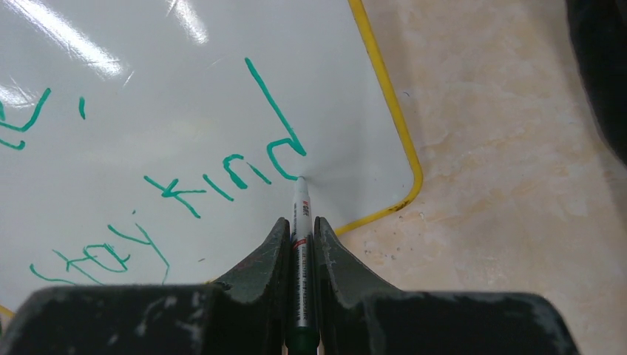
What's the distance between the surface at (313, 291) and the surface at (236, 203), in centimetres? 12.7
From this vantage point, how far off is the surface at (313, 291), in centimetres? 10.1
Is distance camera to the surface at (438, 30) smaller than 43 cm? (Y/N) Y
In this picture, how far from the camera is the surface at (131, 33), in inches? 6.1
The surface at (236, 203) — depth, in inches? 8.5
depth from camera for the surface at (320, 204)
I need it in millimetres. 221
